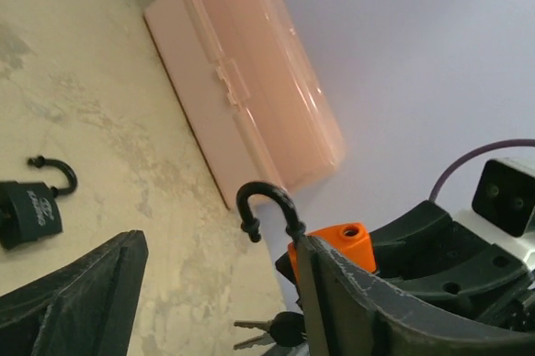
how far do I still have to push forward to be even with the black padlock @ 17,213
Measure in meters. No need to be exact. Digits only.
0.11

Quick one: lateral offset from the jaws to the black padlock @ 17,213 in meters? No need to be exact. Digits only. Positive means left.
0.17

